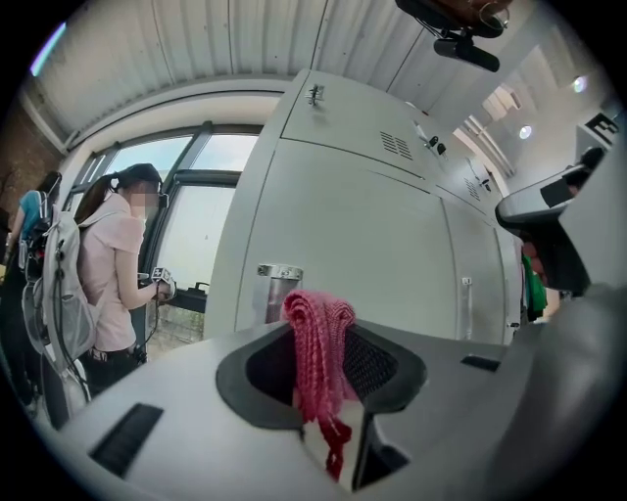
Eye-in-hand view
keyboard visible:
False
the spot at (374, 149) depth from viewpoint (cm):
21
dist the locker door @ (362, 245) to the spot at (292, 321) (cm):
11
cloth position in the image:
(318, 334)
